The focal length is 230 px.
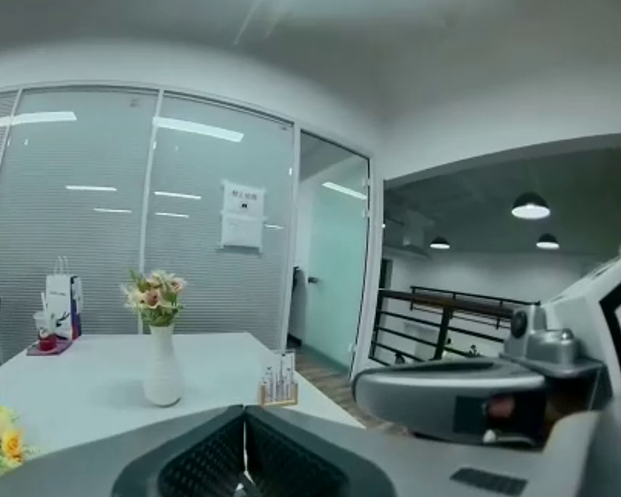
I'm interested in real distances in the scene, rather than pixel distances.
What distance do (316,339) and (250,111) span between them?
96.27 inches

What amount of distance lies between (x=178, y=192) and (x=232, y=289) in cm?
79.0

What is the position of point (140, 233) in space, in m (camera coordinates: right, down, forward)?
(-1.083, -0.134, 1.242)

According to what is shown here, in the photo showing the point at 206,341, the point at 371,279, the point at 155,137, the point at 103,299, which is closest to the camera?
the point at 206,341

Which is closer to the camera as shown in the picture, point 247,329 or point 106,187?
point 106,187

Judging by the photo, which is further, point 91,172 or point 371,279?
point 371,279

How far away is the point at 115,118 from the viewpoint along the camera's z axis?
119.0 centimetres

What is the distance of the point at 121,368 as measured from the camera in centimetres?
49.8

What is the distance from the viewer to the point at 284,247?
1841 millimetres

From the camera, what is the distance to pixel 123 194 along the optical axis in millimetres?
1198

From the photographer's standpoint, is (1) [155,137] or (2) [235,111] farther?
(2) [235,111]

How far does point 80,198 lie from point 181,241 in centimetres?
76.2

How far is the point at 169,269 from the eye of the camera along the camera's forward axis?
1334 millimetres

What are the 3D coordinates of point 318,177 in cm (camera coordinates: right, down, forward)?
(11.2, -88.6, 294.2)

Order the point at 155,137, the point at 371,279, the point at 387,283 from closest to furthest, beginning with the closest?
1. the point at 155,137
2. the point at 371,279
3. the point at 387,283

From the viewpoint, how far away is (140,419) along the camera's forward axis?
31.6 centimetres

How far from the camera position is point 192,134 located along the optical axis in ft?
4.92

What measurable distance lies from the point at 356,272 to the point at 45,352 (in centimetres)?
243.5

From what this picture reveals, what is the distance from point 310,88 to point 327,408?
2.62 meters

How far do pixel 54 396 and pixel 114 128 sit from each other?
5.616 feet

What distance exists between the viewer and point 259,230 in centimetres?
173.1

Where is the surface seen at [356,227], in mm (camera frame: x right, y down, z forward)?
(479, -217, 2505)

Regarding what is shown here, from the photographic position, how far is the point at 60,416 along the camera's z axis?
8.55 inches
